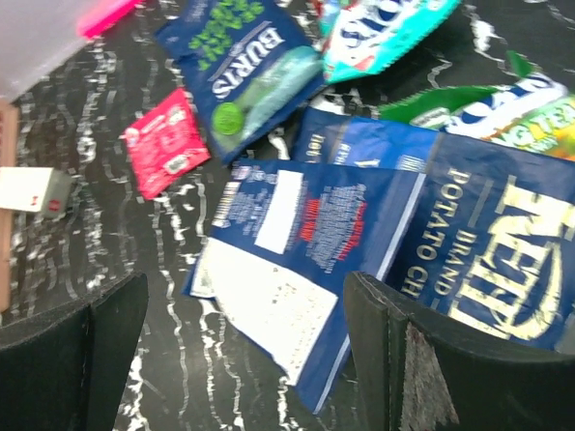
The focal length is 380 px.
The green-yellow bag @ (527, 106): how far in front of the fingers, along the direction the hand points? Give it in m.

Around 0.11 m

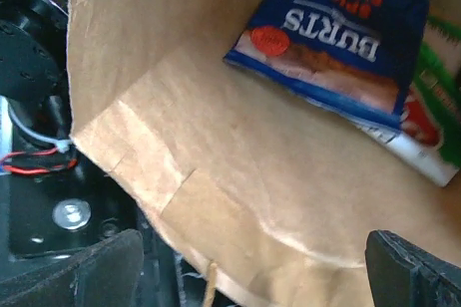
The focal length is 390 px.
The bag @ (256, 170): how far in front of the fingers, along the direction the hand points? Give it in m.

Around 0.10 m

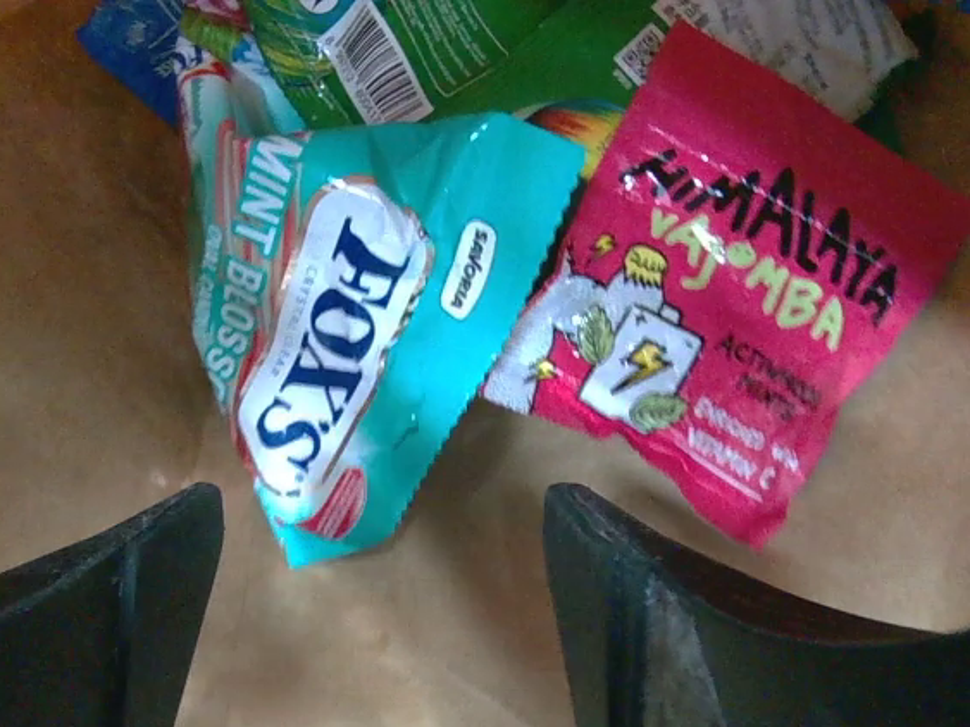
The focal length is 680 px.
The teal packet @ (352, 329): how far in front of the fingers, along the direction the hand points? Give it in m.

Around 0.04 m

